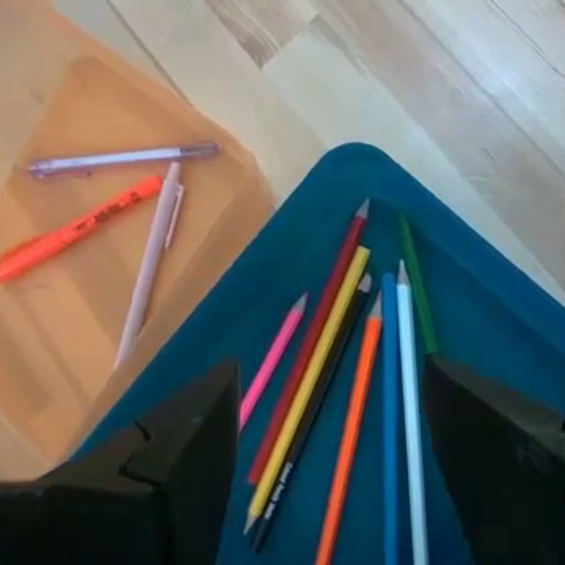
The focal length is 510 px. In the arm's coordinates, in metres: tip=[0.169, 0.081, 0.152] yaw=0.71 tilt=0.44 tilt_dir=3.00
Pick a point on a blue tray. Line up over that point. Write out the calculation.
Blue tray: at (532, 336)
Where the gripper would land: (393, 312)
Gap right in the picture ≈ 0.067 m
Gap up in the picture ≈ -0.011 m
Picture right, in the arm's axes = (cos(yaw), sin(yaw)) = (cos(0.71), sin(0.71)) = (0.758, 0.652)
Picture up, in the arm's axes = (-sin(yaw), cos(yaw)) = (-0.652, 0.758)
Move = gap right × picture right + gap up × picture up = 0.067 × (0.758, 0.652) + (-0.011) × (-0.652, 0.758) = (0.058, 0.035) m
Goal = tip + move = (0.169, 0.081) + (0.058, 0.035) = (0.227, 0.116) m
Length of the move = √(0.058² + 0.035²) = 0.068 m
Lined up already (within 0.02 m)? 0.068 ≥ 0.02, so no
